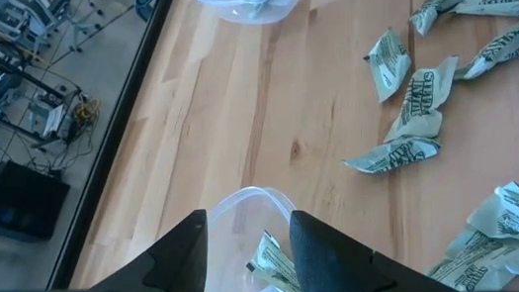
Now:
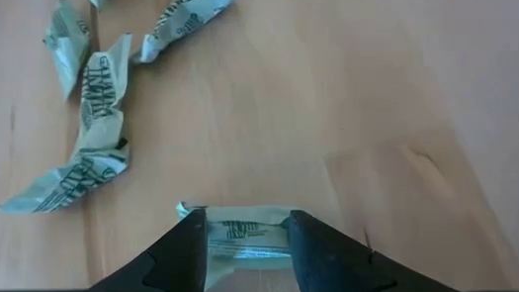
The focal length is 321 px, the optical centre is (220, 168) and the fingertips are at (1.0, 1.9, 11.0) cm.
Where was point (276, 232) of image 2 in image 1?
out of view
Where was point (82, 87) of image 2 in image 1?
[406, 93]
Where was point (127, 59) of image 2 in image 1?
[452, 75]
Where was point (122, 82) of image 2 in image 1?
[444, 91]
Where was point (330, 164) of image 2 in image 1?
out of view
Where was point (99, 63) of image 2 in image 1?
[423, 77]
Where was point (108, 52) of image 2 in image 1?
[435, 69]
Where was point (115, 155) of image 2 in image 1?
[434, 143]
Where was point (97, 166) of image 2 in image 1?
[413, 149]
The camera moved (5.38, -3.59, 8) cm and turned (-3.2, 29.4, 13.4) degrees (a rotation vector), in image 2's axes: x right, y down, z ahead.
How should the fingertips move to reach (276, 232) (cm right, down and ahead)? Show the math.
Same point in image 1: out of view, so can't triangulate
Depth by eye ≈ 11.2 cm
Right of the camera = (x − centre x) × depth ÷ focal length = (276 − 220) × 11.2 ÷ 321 = 2.0 cm
Down from the camera = (y − centre y) × depth ÷ focal length = (232 − 168) × 11.2 ÷ 321 = 2.2 cm
From the fingertips = (right, down, depth) − fingertips = (2.0, 2.2, 11.2) − (1.0, 1.9, 11.0) = (1.0, 0.3, 0.2) cm
Would the fingertips close on that exact spot? yes
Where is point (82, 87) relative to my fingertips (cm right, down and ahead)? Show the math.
Same point in image 1: (406, 93)
Lens distortion: small
Without the rotation = (406, 93) rotated by (3.2, -29.4, -13.4) degrees = (205, 66)
Disparity in x = 205 − 82 = 123 px
Pixels from centre = 205 − 220 = -15 px
Depth = (focal length × move right − pixels from centre × move ahead) ÷ disparity = (321 × 5.38 − (-15) × 8) ÷ 123 = (1726.98 − (-120)) ÷ 123 = 1846.98 ÷ 123 = 15.0 cm
Right of the camera = (x − centre x) × depth ÷ focal length = (82 − 220) × 15.0 ÷ 321 = -6.4 cm
Down from the camera = (y − centre y) × depth ÷ focal length = (87 − 168) × 15.0 ÷ 321 = -3.8 cm
From the fingertips = (right, down, depth) − fingertips = (-6.4, -3.8, 15.0) − (1.0, 1.9, 11.0) = (-7.4, -5.7, 4.0) cm
Would the fingertips close on that exact spot? no
